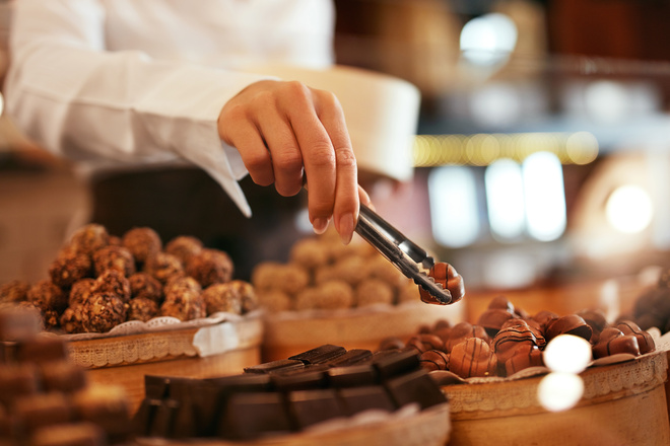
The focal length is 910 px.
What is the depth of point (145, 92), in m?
0.636
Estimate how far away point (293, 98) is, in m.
0.519
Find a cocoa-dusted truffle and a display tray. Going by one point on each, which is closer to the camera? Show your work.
Cocoa-dusted truffle: at (210, 267), depth ≈ 62.1 cm
Display tray: at (349, 325), depth ≈ 71.7 cm
Compare the depths: 62.1 < 71.7
Closer: cocoa-dusted truffle
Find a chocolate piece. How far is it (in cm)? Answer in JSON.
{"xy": [254, 416], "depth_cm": 42.0}
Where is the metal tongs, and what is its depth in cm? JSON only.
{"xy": [400, 252], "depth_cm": 49.4}
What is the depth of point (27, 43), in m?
0.714
